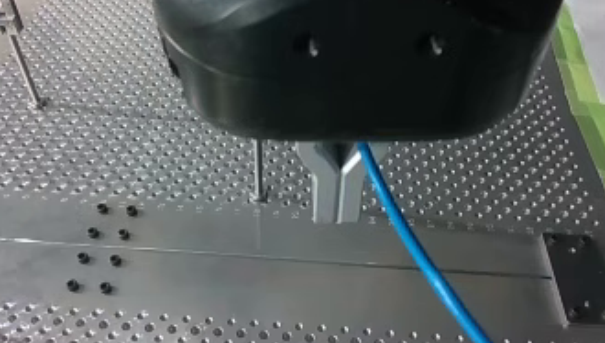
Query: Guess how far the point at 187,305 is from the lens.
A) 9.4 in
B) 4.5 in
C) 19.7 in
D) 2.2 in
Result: C) 19.7 in
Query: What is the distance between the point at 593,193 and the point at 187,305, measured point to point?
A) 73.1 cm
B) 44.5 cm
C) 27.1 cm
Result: B) 44.5 cm
